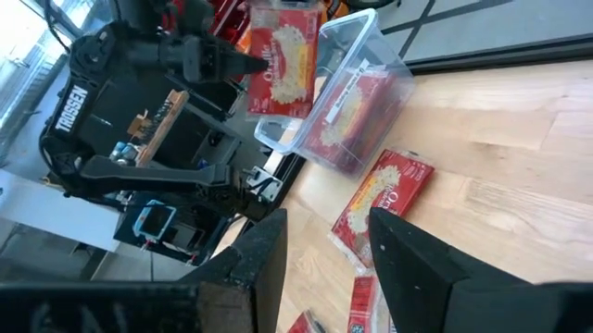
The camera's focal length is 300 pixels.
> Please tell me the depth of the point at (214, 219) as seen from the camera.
approx. 111.4 inches
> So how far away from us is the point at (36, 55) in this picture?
approx. 145.6 inches
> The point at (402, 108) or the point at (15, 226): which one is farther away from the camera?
the point at (15, 226)
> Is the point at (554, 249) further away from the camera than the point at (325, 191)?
no
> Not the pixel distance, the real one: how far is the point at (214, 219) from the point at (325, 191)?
approx. 96.9 inches
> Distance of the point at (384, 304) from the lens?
approx. 14.0 inches
